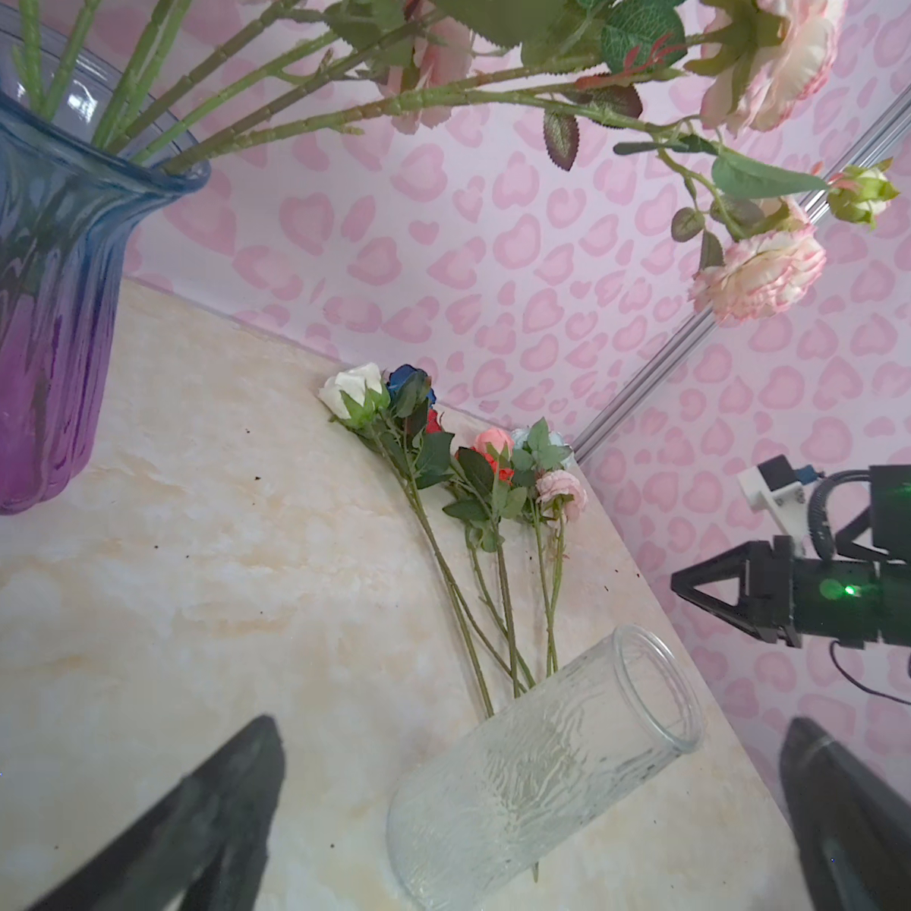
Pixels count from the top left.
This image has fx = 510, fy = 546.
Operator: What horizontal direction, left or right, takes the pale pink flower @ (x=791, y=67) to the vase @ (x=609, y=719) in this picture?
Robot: Left
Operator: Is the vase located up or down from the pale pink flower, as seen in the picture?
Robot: Down
